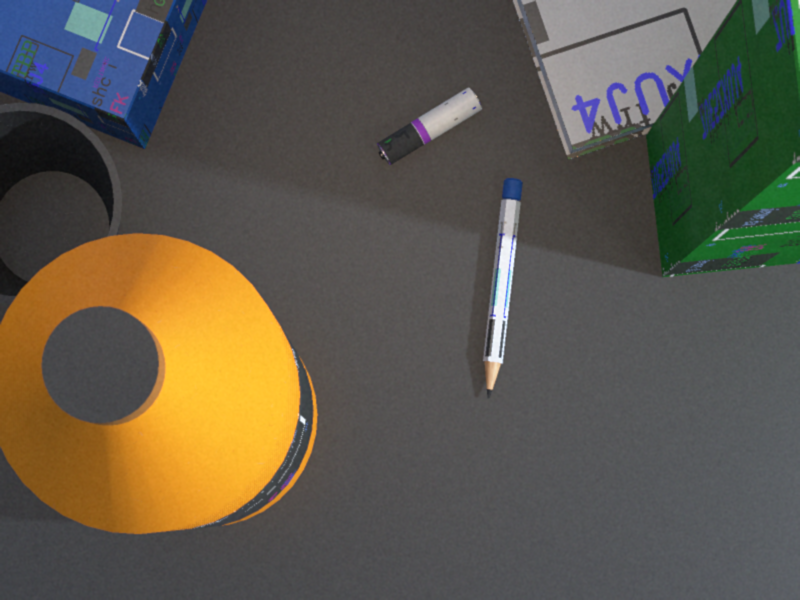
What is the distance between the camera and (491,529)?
0.845 metres

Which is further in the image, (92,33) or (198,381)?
(92,33)

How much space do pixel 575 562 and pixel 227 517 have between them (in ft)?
0.616

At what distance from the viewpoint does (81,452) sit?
1.894 feet

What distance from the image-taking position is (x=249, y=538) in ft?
2.769

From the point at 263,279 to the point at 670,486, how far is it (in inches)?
7.23

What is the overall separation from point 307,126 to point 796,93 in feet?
1.094

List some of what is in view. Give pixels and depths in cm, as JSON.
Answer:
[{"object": "cup", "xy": [50, 191], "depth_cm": 85.3}, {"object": "bottle", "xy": [151, 389], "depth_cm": 53.9}]

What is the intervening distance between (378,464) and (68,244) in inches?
6.03

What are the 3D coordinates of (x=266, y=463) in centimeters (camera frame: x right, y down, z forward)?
(-4.0, 4.8, 62.6)

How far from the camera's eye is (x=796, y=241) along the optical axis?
771mm

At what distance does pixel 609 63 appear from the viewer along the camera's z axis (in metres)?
0.837

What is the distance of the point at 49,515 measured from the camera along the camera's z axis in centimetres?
84.5

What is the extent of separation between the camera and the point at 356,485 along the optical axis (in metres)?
0.846

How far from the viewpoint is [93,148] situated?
31.06 inches

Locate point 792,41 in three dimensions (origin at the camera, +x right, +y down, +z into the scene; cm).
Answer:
(10.4, -6.8, 55.8)

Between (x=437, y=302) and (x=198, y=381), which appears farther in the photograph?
(x=437, y=302)
